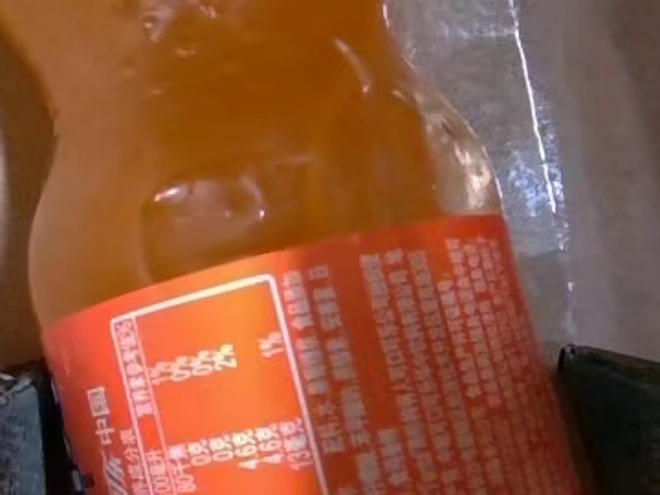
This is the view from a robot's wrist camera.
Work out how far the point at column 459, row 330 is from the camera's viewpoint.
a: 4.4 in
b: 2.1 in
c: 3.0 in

c

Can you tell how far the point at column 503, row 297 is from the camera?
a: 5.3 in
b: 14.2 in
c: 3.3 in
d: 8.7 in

c

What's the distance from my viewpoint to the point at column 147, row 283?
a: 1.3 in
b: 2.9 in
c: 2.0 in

b

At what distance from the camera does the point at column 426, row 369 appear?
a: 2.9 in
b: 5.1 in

a

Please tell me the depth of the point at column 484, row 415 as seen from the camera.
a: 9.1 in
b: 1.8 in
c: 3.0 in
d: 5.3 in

c

